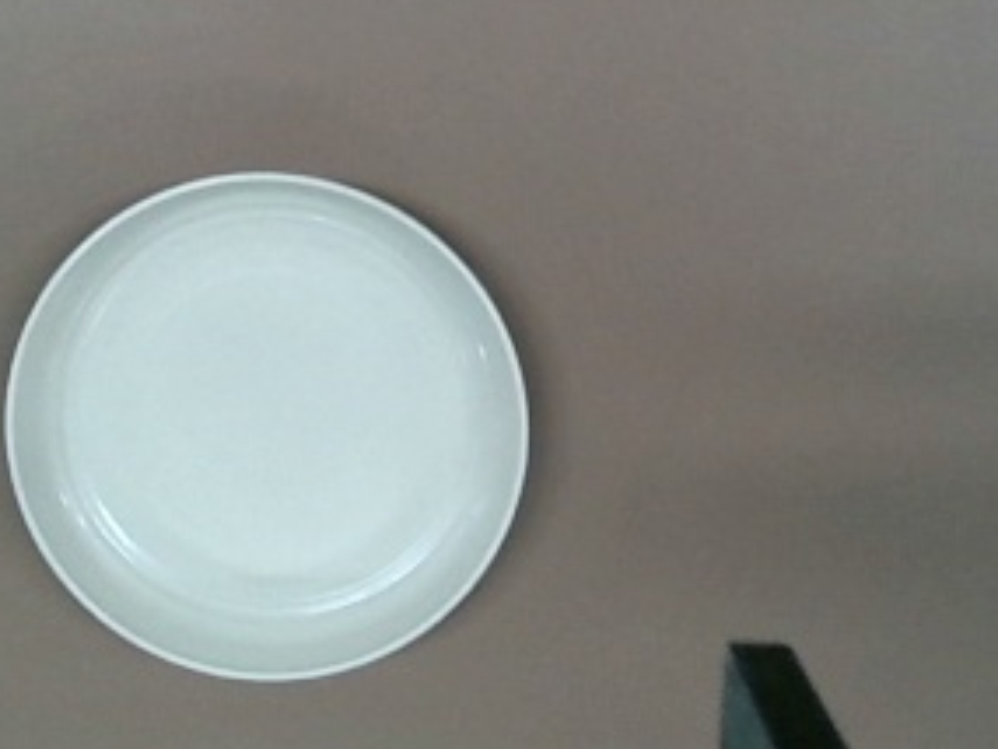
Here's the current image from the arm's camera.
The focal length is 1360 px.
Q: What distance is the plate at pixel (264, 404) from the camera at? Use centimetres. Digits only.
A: 53.2
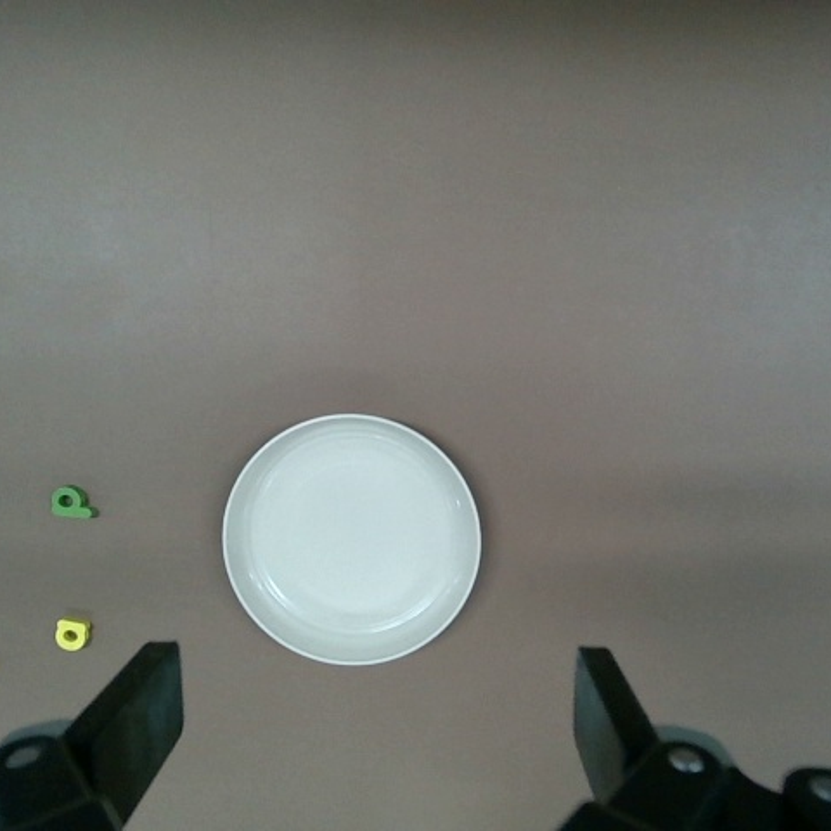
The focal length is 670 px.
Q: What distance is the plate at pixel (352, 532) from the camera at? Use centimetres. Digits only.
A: 53.2
